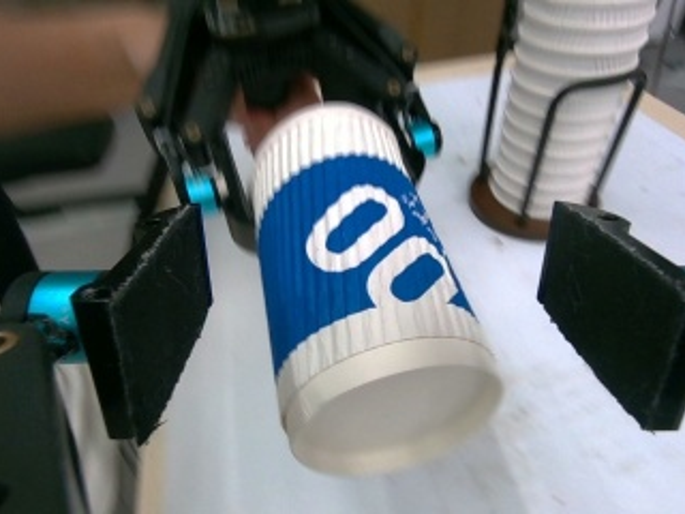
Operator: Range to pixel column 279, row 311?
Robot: 119 millimetres
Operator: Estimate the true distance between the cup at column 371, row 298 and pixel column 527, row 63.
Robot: 270 millimetres
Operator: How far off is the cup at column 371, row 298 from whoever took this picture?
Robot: 107 millimetres
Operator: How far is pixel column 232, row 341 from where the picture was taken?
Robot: 312 millimetres
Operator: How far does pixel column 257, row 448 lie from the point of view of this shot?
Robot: 258 millimetres
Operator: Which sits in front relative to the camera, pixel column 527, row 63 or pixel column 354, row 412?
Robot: pixel column 354, row 412
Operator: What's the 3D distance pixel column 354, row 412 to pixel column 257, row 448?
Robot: 176 millimetres
